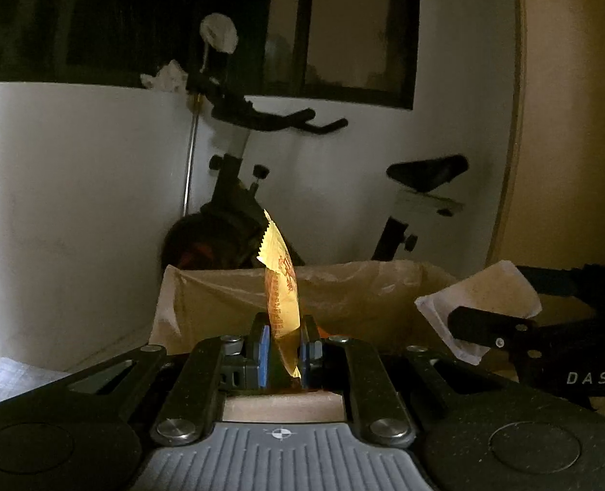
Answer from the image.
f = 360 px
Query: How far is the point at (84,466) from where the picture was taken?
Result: 4.4 cm
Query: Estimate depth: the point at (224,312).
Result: 31.8 cm
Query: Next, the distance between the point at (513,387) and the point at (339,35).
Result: 149.3 cm
